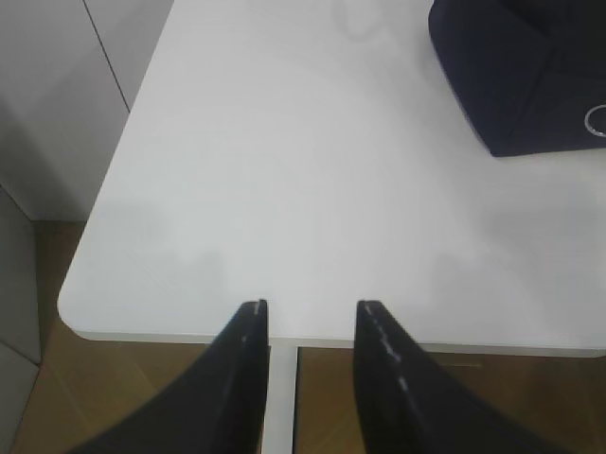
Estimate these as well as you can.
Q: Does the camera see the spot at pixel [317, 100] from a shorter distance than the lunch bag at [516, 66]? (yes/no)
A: no
